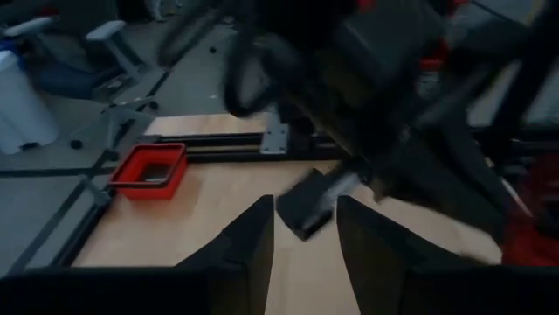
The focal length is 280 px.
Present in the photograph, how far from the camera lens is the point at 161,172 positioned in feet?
1.831

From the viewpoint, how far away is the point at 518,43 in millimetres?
164

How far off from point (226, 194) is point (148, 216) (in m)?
0.141

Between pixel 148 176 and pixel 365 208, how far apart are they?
54.4 centimetres

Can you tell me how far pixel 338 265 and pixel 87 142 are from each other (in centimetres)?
222.1

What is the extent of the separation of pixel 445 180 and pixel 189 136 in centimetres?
56.4

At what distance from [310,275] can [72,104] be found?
2868 millimetres

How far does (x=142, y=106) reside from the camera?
2.193m

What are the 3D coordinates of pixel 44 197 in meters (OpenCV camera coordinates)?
(-1.408, 0.222, 1.659)

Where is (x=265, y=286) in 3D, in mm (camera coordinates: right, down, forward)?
(-5, 37, 83)

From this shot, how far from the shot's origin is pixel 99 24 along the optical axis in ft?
5.377

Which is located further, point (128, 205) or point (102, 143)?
point (102, 143)

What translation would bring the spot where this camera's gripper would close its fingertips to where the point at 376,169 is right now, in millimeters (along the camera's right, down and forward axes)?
(44, -14, 51)

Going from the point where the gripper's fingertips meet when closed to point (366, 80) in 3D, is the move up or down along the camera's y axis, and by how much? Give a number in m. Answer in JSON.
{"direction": "up", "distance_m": 0.054}

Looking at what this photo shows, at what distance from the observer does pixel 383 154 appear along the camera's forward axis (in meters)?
0.157

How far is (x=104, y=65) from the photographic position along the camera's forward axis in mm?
1746

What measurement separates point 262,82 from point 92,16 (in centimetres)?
200.4

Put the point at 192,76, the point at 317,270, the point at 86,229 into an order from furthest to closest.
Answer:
the point at 192,76 > the point at 86,229 > the point at 317,270

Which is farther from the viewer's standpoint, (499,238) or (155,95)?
(155,95)

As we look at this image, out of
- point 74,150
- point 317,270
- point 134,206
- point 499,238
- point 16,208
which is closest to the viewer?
point 499,238

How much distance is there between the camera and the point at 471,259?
38.6cm

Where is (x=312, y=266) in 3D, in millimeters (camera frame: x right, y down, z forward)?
(44, 151, 402)

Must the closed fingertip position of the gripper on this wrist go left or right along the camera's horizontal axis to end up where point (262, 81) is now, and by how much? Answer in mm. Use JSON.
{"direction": "left", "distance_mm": 21}

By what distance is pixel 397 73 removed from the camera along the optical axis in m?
0.123

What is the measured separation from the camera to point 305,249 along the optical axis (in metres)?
0.422

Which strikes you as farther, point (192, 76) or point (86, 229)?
point (192, 76)

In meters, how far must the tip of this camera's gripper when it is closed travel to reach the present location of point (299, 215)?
0.047
